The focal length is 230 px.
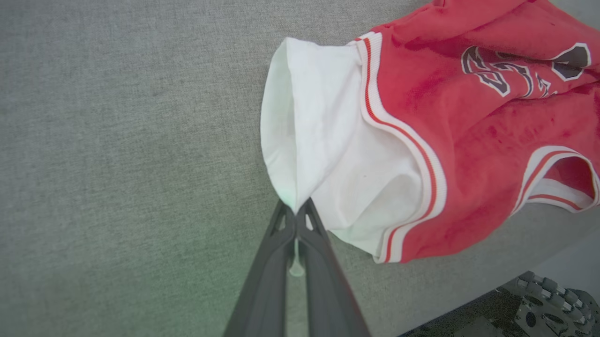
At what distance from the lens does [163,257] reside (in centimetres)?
11.4

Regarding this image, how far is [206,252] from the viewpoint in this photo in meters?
0.117

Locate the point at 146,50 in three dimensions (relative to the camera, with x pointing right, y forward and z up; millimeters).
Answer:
(-92, 136, 67)

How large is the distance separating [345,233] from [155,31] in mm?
168

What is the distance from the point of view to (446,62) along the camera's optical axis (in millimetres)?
160

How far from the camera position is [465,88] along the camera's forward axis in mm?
150

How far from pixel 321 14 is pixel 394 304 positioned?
207 millimetres

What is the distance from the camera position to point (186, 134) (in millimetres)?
127

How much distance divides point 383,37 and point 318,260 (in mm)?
147

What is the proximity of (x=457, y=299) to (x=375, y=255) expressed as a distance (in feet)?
0.285

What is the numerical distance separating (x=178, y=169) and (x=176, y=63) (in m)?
0.066

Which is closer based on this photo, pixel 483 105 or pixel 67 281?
pixel 67 281

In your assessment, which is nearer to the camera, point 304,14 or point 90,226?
point 90,226

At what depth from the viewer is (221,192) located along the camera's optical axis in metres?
0.124

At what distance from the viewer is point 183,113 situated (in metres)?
0.130

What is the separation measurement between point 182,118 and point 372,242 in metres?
0.131

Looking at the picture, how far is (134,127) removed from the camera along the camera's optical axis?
124 mm

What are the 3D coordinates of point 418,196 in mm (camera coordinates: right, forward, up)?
(64, 121, -19)

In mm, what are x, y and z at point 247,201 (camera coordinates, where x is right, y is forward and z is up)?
(-28, 125, -22)

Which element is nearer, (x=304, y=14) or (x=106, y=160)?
(x=106, y=160)

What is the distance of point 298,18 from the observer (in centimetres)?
16.0
